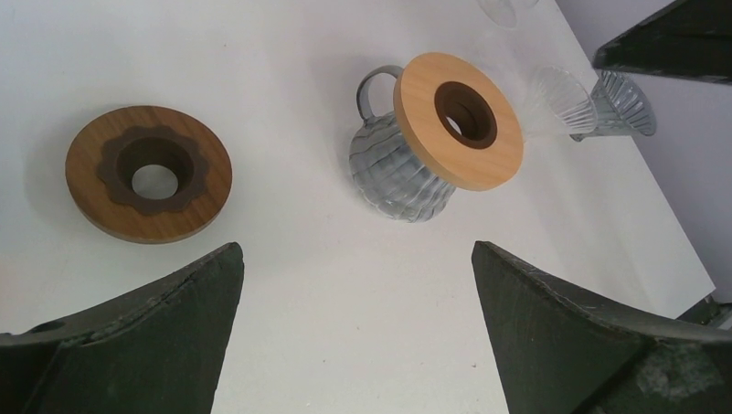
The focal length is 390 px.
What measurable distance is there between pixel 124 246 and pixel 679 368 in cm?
28.9

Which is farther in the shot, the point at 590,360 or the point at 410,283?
the point at 410,283

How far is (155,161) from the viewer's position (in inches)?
11.12

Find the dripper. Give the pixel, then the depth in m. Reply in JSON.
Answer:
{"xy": [475, 157], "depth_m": 0.293}

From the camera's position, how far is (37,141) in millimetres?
257

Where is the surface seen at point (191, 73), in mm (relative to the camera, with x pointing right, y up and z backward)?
(-149, 113, -330)

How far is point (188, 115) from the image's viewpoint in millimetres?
287

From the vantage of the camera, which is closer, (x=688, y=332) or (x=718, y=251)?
(x=688, y=332)

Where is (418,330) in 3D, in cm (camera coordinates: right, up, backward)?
(4.5, -10.6, -33.9)

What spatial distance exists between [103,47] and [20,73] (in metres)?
0.06

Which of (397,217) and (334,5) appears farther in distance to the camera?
(334,5)

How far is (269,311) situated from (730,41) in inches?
12.52

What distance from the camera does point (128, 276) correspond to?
0.830 feet

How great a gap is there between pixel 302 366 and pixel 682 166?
728 millimetres

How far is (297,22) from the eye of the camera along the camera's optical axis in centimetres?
41.0

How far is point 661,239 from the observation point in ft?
1.94

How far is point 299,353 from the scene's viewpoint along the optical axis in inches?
11.25

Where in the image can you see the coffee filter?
(559,103)

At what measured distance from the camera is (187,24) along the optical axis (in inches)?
13.63
